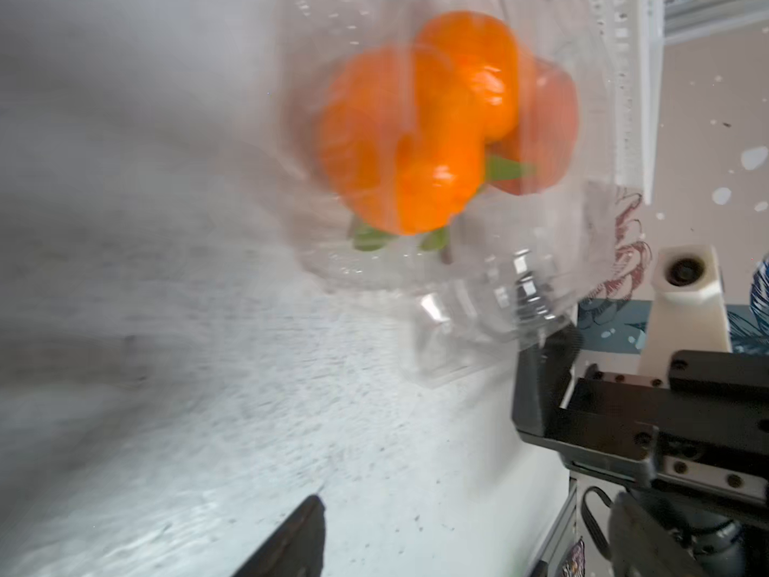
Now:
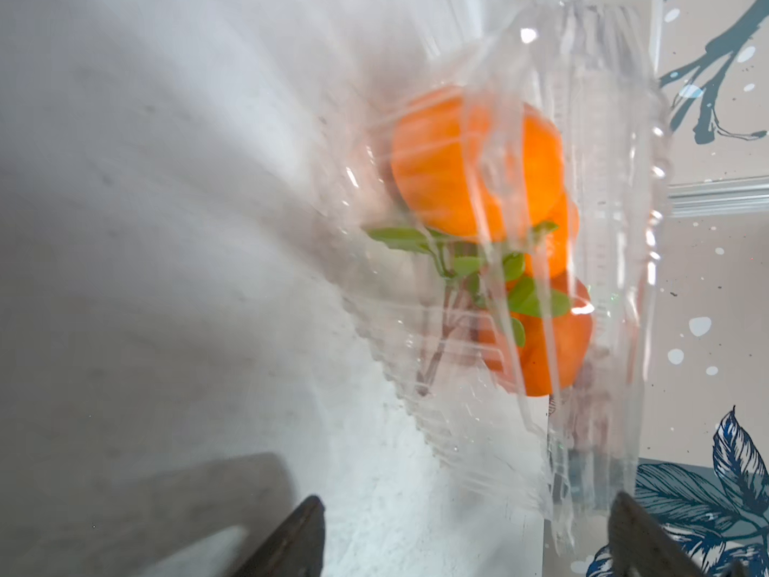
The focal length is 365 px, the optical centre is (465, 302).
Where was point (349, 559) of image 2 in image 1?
[347, 323]
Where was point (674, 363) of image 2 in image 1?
[719, 203]
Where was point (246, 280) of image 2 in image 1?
[197, 82]
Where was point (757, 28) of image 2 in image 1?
out of view
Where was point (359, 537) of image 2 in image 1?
[354, 310]
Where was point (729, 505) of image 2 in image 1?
[761, 338]
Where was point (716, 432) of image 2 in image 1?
[757, 270]
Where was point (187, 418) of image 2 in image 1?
[178, 184]
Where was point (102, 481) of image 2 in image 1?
[128, 213]
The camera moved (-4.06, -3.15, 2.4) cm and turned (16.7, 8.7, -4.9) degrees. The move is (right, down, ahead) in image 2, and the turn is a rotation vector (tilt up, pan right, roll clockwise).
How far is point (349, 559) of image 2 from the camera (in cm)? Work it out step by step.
Same point in image 1: (347, 323)
Lens distortion: small, but non-square pixels can throw off triangulation
Depth by eye: about 12.1 cm
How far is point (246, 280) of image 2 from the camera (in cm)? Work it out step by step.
Same point in image 1: (197, 82)
Lens distortion: small, but non-square pixels can throw off triangulation
Depth by eye: about 8.4 cm
